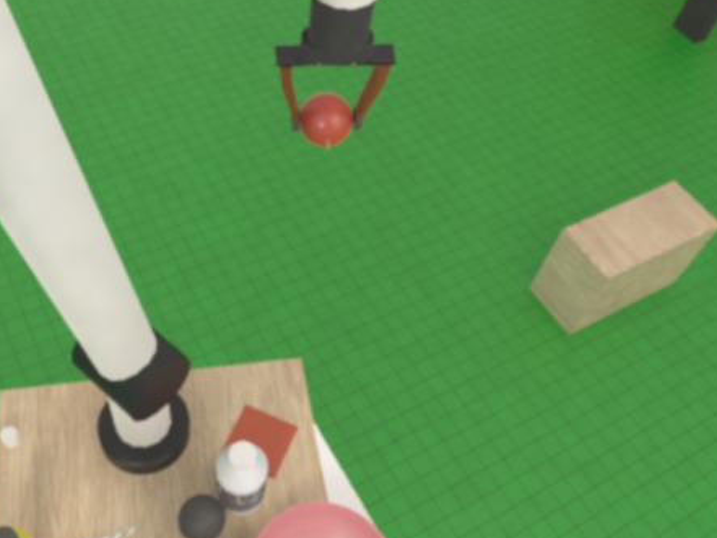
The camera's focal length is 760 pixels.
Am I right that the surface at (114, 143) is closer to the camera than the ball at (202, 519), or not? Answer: No
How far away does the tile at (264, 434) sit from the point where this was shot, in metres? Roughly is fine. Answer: 0.98 meters
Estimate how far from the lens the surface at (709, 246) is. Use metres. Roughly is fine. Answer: 2.29 meters
